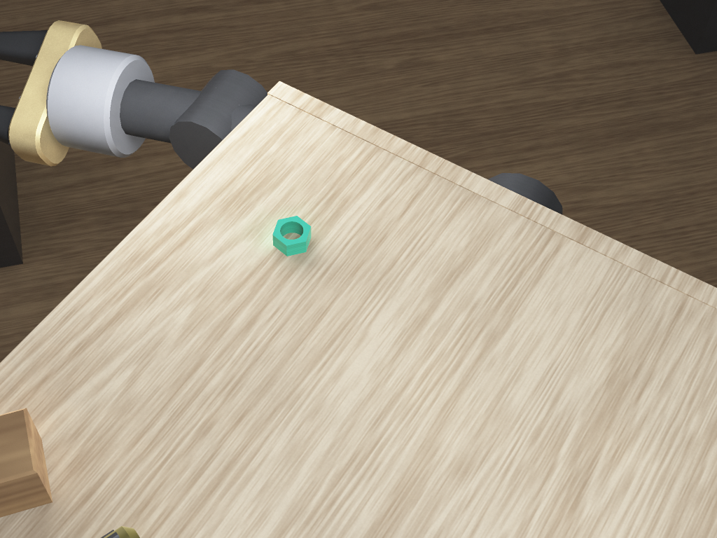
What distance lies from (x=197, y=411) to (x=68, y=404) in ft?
0.14

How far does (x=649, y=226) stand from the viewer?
2374 mm

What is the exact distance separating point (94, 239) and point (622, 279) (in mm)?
2053

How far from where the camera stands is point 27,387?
344 mm

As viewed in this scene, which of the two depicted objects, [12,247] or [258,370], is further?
[12,247]

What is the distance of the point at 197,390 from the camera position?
345 millimetres

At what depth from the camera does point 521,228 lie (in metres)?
0.39

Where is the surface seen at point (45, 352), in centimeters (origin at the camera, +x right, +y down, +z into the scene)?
(-10.9, 2.9, 35.2)

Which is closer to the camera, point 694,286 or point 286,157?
point 694,286

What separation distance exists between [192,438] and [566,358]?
132 mm

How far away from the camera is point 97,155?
2.46m

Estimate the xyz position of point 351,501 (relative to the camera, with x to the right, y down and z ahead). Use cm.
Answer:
(-0.2, 7.4, 32.2)

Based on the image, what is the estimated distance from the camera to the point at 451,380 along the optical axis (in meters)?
0.35

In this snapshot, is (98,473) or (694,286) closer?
(98,473)

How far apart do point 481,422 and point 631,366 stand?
0.06 metres

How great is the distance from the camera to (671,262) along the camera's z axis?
7.588 ft

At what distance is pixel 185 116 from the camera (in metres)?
0.69

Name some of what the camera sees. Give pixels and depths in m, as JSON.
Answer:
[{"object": "nut", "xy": [289, 228], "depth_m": 0.384}]
